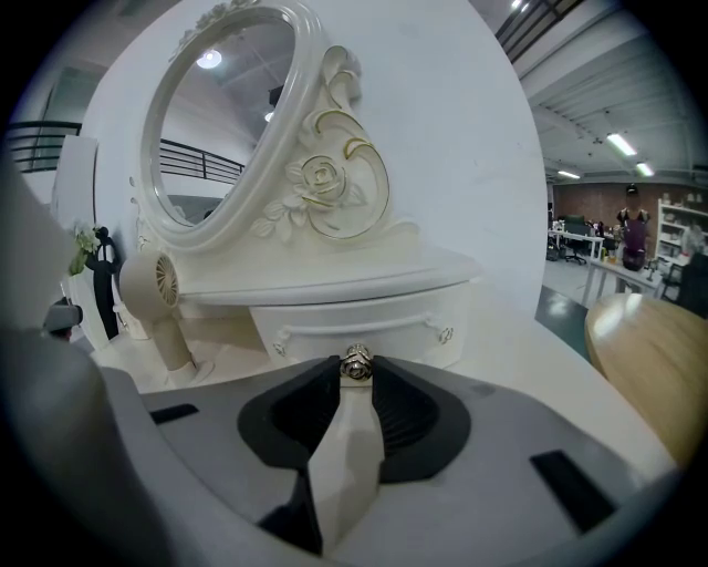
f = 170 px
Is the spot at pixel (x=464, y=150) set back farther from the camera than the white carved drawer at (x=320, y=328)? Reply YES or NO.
YES

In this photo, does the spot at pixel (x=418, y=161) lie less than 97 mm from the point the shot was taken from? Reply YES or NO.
NO

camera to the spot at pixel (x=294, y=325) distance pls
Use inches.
I'd say 4.8 in.

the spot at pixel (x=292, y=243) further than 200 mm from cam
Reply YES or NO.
YES

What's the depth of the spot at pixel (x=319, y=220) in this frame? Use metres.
Roughly 0.218 m from the viewpoint.

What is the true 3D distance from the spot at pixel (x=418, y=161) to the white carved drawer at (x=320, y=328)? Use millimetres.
The distance is about 250 mm.

